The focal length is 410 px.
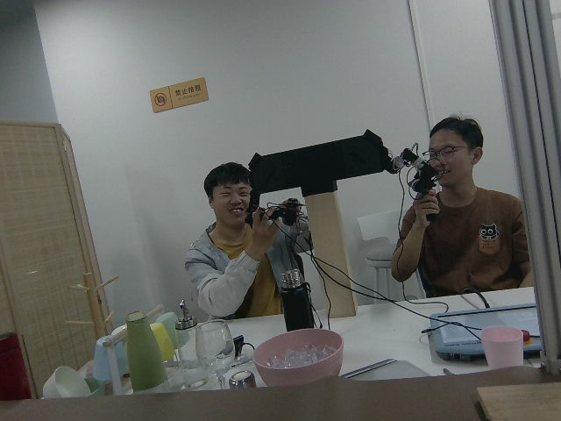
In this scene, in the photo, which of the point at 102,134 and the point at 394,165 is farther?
the point at 102,134

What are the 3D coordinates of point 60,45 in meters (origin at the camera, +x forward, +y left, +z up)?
(2.850, 1.545, 1.177)

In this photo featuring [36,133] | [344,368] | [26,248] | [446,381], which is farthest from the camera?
[36,133]

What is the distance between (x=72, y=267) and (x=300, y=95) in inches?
63.68

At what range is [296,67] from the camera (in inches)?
100.12

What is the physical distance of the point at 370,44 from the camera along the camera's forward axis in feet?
8.02

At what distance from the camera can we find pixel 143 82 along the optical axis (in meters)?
2.75

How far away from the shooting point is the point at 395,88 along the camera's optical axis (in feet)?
8.01

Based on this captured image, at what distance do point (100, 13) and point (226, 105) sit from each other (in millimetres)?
1104

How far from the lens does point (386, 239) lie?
8.002 ft

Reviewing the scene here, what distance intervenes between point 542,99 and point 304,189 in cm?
78.1

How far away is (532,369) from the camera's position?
0.60 m

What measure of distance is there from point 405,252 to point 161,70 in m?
2.06

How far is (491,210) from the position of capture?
60.83 inches

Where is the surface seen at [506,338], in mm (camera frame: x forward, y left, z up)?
(806, -447, -249)

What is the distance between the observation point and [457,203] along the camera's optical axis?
1.59 m

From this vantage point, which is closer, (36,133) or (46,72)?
(36,133)

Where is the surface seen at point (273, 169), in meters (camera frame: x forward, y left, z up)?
(1.290, 0.022, 0.136)

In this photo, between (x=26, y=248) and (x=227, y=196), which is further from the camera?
(x=26, y=248)

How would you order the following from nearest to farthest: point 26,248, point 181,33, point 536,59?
point 536,59
point 26,248
point 181,33

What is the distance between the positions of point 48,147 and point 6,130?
0.658 feet

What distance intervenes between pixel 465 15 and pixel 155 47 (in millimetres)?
1925

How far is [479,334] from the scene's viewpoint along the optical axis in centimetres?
92.0
